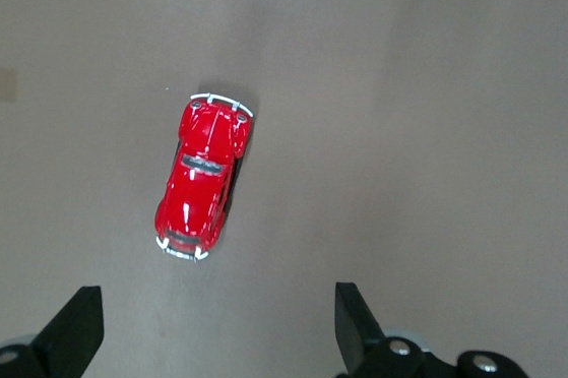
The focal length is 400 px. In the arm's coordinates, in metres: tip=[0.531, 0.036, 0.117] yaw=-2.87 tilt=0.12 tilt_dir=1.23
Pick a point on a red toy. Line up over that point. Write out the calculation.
Red toy: pixel (216, 123)
Spot straight below the gripper: (243, 199)
Error right in the image ≈ -0.014 m
Error up in the image ≈ 0.057 m
Image right, in the arm's axes = (cos(yaw), sin(yaw)) = (cos(-2.87), sin(-2.87)) = (-0.963, -0.268)
Image up, in the arm's axes = (-sin(yaw), cos(yaw)) = (0.268, -0.963)
Move = error right * image right + error up * image up = -0.014 * (-0.963, -0.268) + 0.057 * (0.268, -0.963) = (0.029, -0.051) m
Target = tip + move = (0.531, 0.036) + (0.029, -0.051) = (0.560, -0.015) m
Distance to move = sqrt(0.029^2 + (-0.051)^2) = 0.059 m
Already lined up (within 0.02 m)? 0.059 >= 0.02, so no
